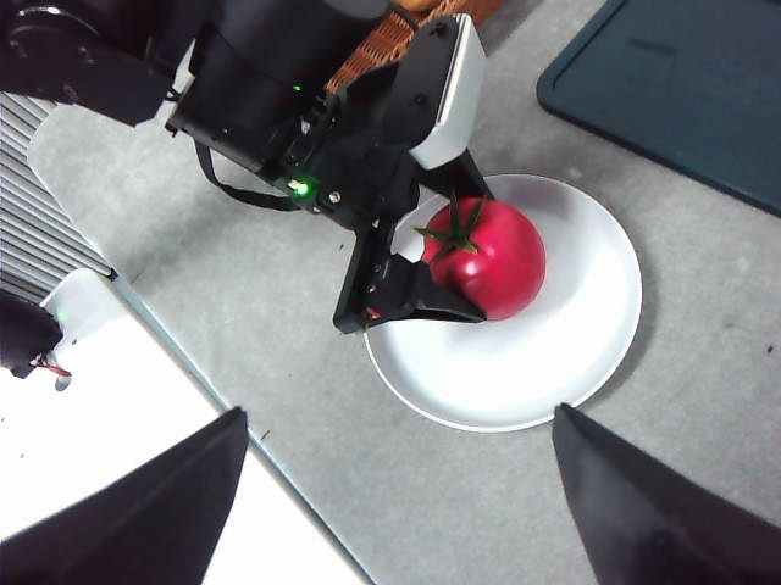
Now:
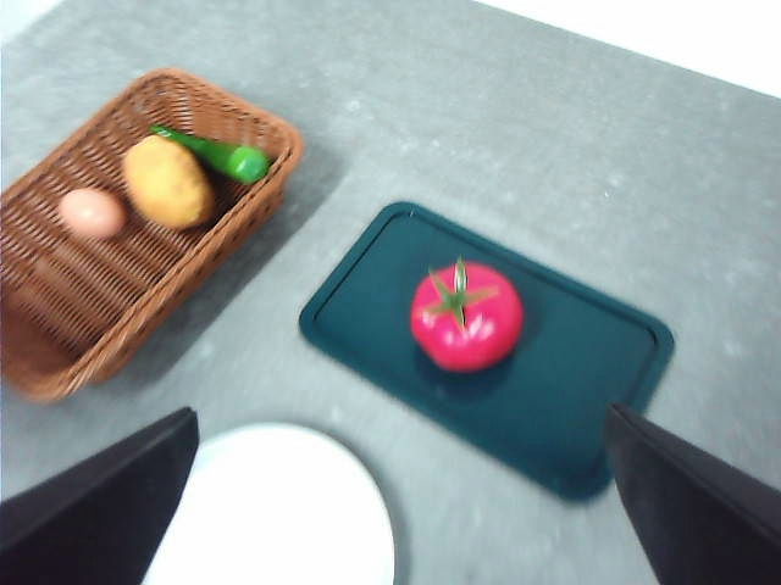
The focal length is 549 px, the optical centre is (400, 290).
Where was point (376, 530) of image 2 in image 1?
[619, 271]
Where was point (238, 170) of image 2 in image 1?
out of view
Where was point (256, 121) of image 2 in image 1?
out of view
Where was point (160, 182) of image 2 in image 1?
out of view
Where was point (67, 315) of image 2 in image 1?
hidden
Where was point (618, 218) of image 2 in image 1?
out of view
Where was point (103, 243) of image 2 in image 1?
hidden
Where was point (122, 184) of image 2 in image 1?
out of view
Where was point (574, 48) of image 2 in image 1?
out of view
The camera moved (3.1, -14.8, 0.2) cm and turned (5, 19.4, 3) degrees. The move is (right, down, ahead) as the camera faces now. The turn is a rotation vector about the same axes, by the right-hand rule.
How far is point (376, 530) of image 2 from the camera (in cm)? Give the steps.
Same point in image 1: (619, 271)
Lens distortion: small
Without the rotation = (619, 271) rotated by (-5, -19.4, -3) degrees = (423, 313)
Parallax in y = 313 - 530 = -217 px
Pixels from centre = 313 - 290 = 23 px
Depth = (focal length * move down - pixels from centre * move ahead) / parallax = (549 * (-14.8) - 23 * 0.2) / (-217) = (-8125.2 - 4.6) / (-217) = -8129.8 / (-217) = 37.5 cm
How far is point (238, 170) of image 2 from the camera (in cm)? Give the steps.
Same point in image 1: out of view, so can't triangulate
Depth by eye ≈ 44.5 cm
